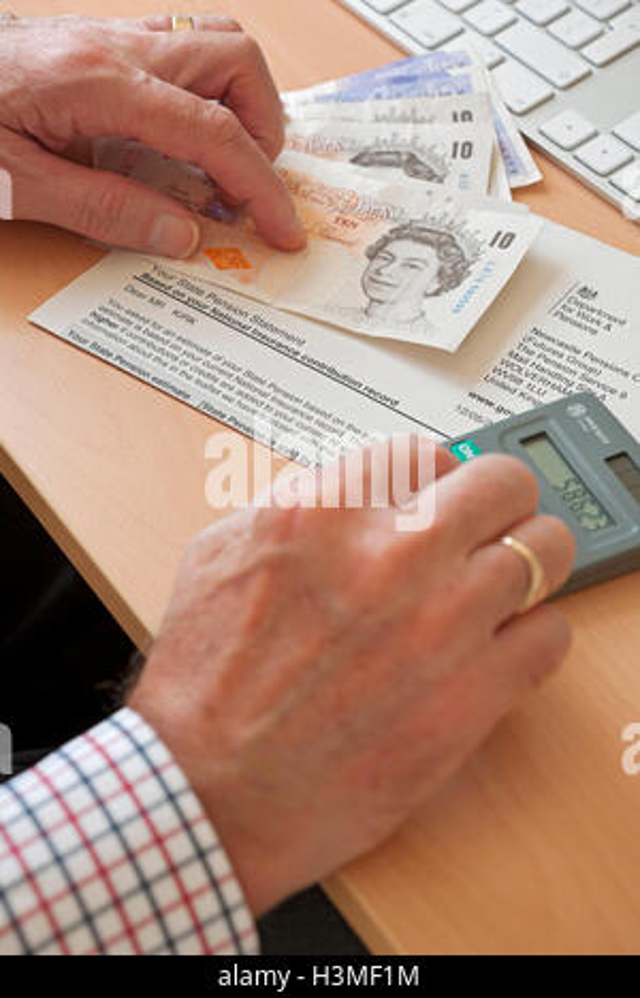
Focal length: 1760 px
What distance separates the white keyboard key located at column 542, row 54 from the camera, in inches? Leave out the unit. 24.5
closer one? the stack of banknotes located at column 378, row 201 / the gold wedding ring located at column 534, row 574 gold wedding ring
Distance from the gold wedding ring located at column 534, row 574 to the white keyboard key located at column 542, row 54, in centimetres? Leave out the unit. 23.7
